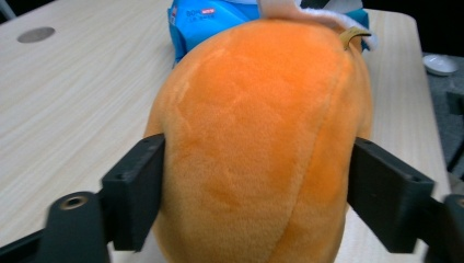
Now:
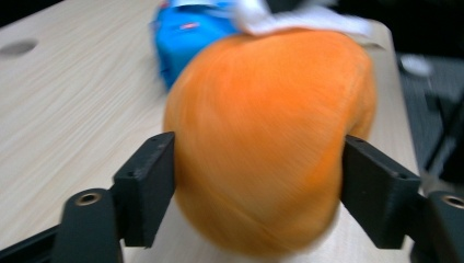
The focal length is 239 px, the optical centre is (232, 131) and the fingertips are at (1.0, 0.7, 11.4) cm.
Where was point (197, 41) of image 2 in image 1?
[214, 27]
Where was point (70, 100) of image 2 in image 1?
[85, 86]
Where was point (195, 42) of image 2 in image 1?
[212, 28]
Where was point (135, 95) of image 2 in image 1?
[148, 84]
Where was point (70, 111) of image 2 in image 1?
[85, 97]
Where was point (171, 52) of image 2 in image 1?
[187, 37]
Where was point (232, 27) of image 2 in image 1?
[251, 15]
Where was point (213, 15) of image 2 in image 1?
[233, 1]
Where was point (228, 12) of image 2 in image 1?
out of view
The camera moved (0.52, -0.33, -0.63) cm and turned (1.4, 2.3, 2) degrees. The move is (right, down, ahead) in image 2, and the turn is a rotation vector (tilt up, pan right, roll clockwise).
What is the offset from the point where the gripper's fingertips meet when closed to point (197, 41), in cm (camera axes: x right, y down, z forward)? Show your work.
In image 1: (214, 27)
Lens distortion: small
Corrected for the turn = (214, 27) rotated by (-1.4, -2.3, -2) degrees = (201, 34)
Shift in y = 34 - 41 = -7 px, too small to triangulate
Depth ≈ 22.1 cm
Right of the camera = (x - centre x) × depth / focal length = (197 - 232) × 22.1 / 239 = -3.2 cm
Down from the camera = (y - centre y) × depth / focal length = (41 - 131) × 22.1 / 239 = -8.3 cm
From the fingertips = (right, down, depth) - fingertips = (-3.2, -8.3, 22.1) - (1.0, 0.7, 11.4) = (-4.2, -9.0, 10.7) cm
Would closing now pinch that exact spot? no
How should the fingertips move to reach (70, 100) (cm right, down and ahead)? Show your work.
In image 1: (85, 86)
Lens distortion: small
Corrected for the turn = (85, 86) rotated by (-1.4, -2.3, -2) degrees = (71, 96)
Shift in y = 96 - 100 = -4 px, too small to triangulate
Depth ≈ 26.6 cm
Right of the camera ≈ -18.2 cm
Down from the camera ≈ -3.5 cm
From the fingertips = (right, down, depth) - fingertips = (-18.2, -3.5, 26.6) - (1.0, 0.7, 11.4) = (-19.2, -4.2, 15.2) cm
Would closing now pinch that exact spot? no
